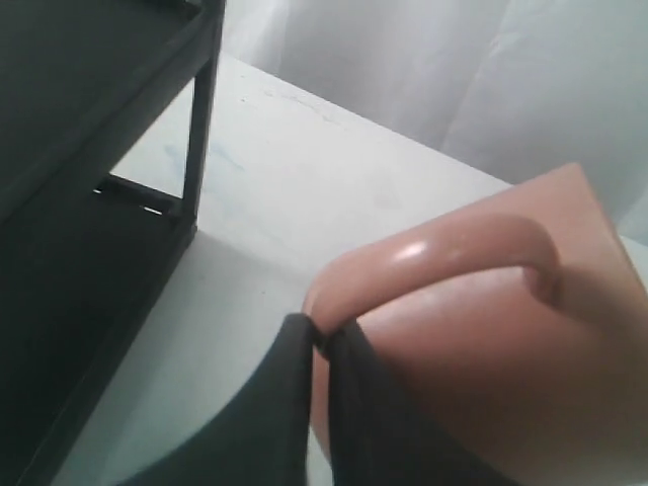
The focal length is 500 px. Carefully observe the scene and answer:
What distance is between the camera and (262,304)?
0.37 metres

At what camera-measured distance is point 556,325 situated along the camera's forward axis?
11.1cm

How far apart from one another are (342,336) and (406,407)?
0.03 meters

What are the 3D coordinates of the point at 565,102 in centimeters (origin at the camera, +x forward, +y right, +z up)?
(59.7, 28.8, 14.1)

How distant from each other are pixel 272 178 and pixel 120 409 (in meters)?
0.24

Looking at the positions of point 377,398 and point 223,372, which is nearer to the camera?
point 377,398

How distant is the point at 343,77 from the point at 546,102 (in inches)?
10.22

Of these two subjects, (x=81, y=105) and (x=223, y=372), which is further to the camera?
(x=223, y=372)

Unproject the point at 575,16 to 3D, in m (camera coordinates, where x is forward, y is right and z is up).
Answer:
(0.545, 0.274, 0.222)

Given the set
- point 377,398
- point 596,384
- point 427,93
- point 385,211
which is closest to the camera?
point 377,398

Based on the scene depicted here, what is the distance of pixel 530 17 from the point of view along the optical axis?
0.56 m

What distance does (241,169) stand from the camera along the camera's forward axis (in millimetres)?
464

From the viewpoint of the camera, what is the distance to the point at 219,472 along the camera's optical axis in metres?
0.06

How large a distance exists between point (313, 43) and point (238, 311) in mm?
440

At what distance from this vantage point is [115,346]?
0.29 meters

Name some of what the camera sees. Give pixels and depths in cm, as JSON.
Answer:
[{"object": "pink mug", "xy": [505, 334], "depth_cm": 11.3}]

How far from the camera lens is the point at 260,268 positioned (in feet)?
1.27

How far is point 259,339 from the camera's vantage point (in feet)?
1.13
